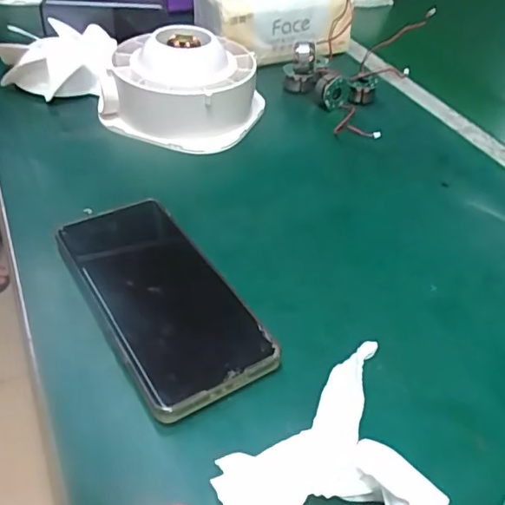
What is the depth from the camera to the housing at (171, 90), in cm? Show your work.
Edge pixels: (97, 104), (265, 103)
Actual size parallel to the image plane ≈ 15.0 cm
Apparent size = √((265 − 97)² + (104 − 103)²) = 168 px
Focal length ≈ 530 px
Depth = focal length × actual size ÷ apparent size = 530 × 15.0 ÷ 168 = 47.3 cm
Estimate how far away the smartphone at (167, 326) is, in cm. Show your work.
Edge pixels: (116, 208), (221, 398)
Actual size parallel to the image plane ≈ 13.2 cm
Apparent size = √((221 − 116)² + (398 − 208)²) = 217 px
Depth = focal length × actual size ÷ apparent size = 530 × 13.2 ÷ 217 = 32.2 cm
